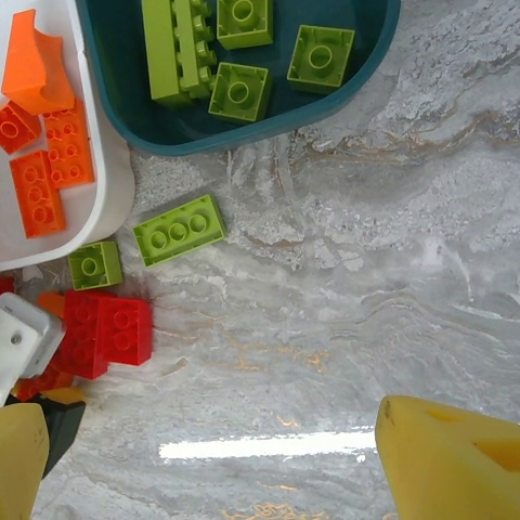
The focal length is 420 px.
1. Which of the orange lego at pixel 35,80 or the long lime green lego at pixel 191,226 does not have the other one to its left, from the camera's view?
The orange lego.
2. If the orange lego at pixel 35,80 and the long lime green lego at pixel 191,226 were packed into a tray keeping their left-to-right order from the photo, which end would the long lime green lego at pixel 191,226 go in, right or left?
Right.
